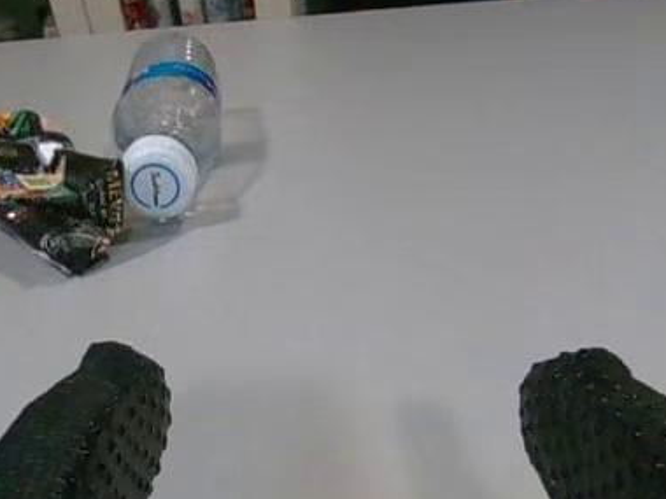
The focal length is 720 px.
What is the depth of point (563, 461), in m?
0.093
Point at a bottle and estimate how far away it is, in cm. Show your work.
Location: (169, 109)
Endpoints: (113, 126), (219, 126)
Apparent size = 219 - 113 = 106 px
Physical size: about 4.9 cm
Depth = focal length * physical size / apparent size = 720 * 4.9 / 106 = 33.3 cm
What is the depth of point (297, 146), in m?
0.378
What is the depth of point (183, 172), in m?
0.292
